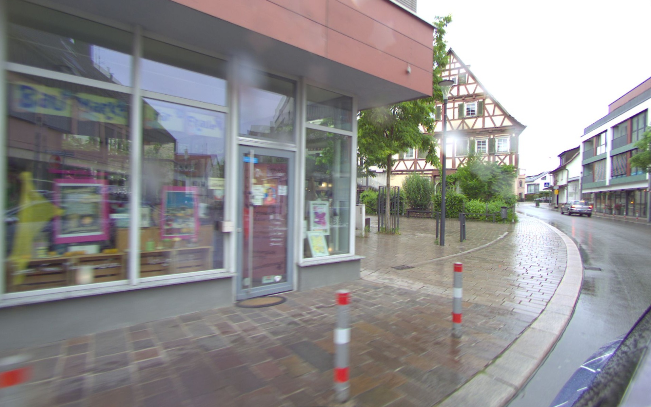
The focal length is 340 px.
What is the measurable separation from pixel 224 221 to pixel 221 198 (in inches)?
14.4

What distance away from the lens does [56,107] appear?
11.4ft

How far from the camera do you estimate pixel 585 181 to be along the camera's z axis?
125ft

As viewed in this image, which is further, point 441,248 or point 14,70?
point 441,248

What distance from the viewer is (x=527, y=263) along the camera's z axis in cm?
778

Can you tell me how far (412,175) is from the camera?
87.8 feet

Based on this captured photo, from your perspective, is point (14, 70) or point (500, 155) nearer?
point (14, 70)

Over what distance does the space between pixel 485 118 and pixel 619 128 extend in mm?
18610

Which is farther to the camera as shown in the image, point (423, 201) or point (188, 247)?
point (423, 201)

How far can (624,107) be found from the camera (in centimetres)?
3257

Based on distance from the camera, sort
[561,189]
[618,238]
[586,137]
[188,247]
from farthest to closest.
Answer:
[561,189], [586,137], [618,238], [188,247]

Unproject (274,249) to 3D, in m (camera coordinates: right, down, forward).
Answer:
(-0.84, 0.85, 5.97)

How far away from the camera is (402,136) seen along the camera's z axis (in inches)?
462

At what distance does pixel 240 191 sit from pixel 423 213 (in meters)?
22.2

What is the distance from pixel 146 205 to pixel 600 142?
48.2 metres

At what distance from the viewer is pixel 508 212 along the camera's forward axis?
65.7 ft

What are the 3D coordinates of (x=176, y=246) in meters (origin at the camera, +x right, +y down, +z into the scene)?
(-1.92, 0.60, 4.47)

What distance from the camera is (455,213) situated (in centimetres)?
2225

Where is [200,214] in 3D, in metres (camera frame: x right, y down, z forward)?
(-1.69, 0.20, 4.72)

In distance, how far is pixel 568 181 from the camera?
47671 millimetres

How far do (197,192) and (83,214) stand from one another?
1.31 metres

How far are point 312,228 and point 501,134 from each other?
25.3 m

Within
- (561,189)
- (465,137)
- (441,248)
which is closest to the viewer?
(441,248)
